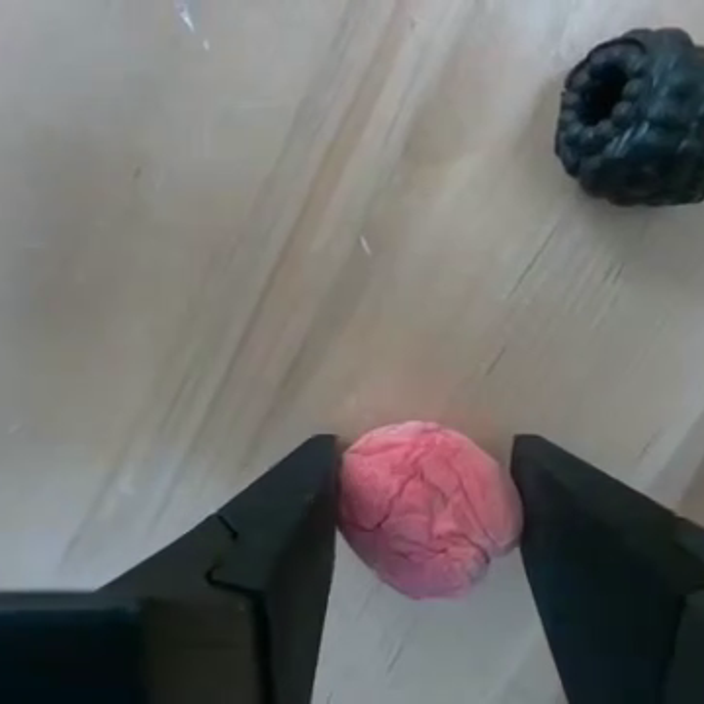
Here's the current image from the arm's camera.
| the pink raspberry grasp width | 2.7 cm. |
| the pink raspberry distance to camera | 9.1 cm. |
